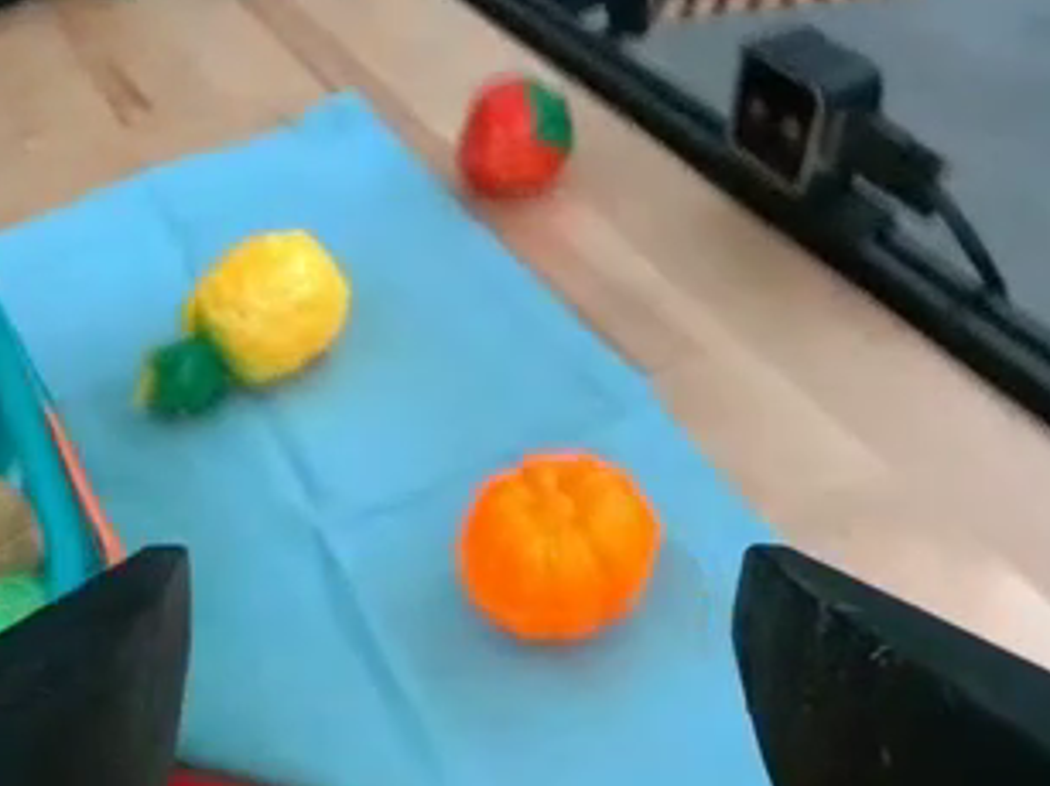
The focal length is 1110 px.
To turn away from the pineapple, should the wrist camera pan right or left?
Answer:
right
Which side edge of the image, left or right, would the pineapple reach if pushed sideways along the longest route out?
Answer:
right
